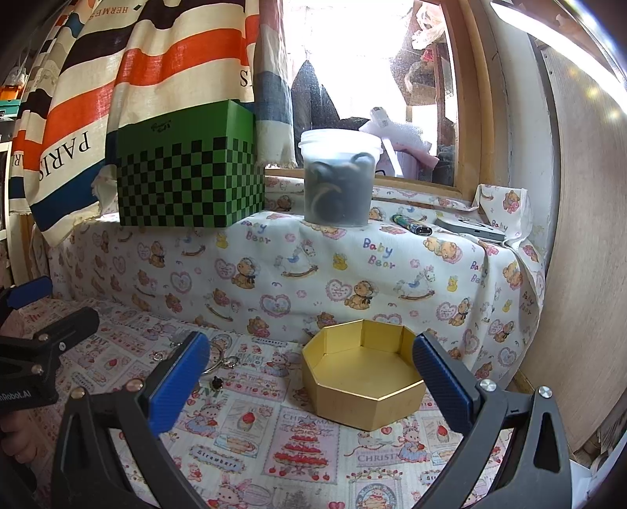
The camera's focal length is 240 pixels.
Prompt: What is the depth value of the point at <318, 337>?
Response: about 237 mm

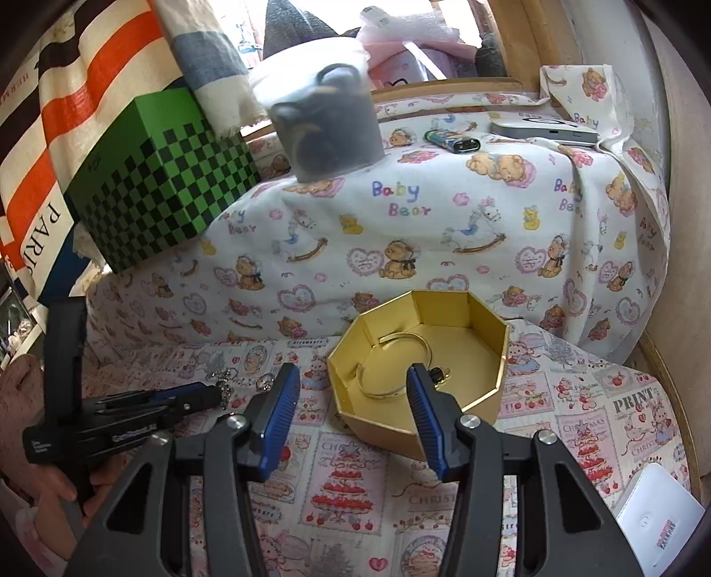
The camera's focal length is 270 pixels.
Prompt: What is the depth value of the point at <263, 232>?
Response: about 199 mm

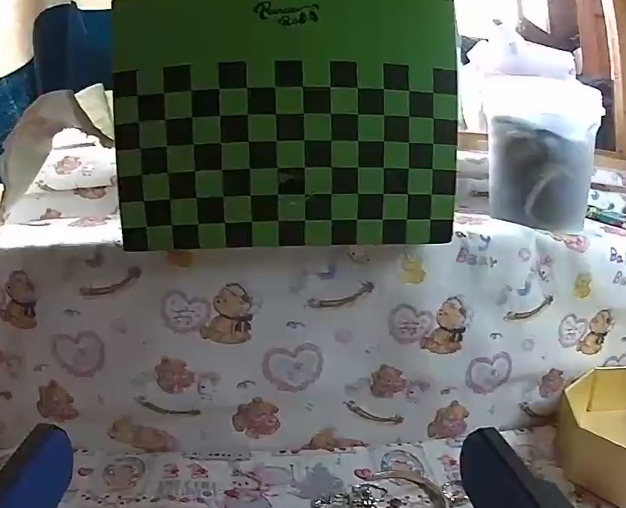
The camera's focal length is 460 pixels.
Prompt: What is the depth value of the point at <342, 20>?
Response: about 200 mm

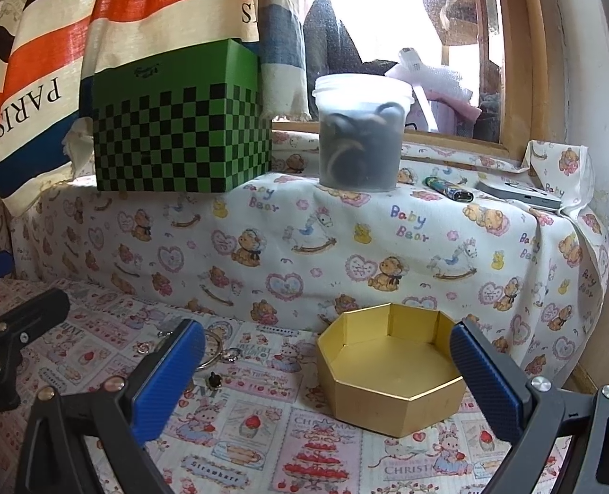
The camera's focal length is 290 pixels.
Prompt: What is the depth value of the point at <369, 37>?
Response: about 635 mm

